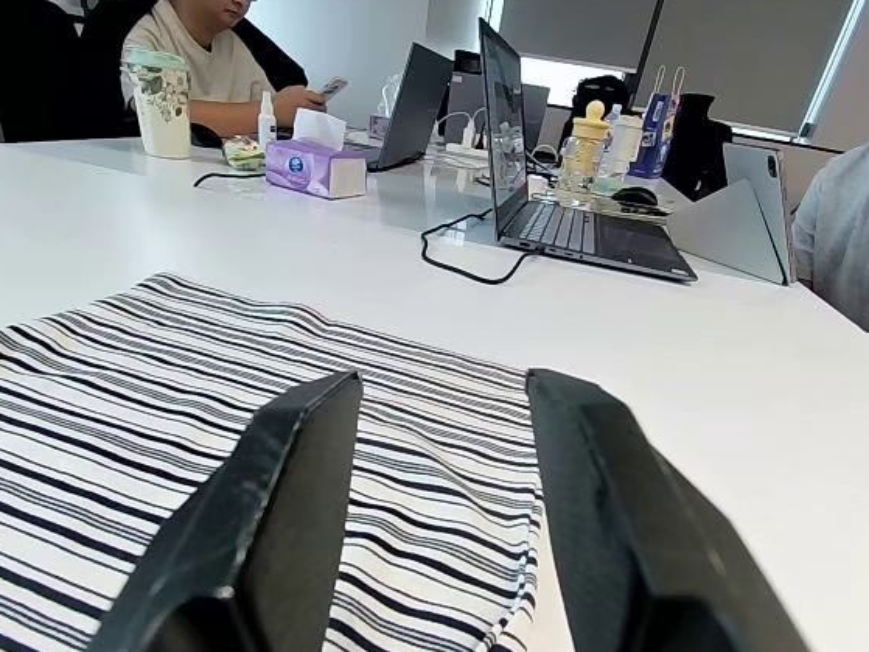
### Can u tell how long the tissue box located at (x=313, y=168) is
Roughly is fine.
0.15 meters

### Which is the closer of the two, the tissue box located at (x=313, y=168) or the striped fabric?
The striped fabric

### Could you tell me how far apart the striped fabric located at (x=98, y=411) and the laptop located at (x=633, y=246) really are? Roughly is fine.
0.67 meters

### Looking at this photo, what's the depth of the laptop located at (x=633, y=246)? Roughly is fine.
0.70 meters

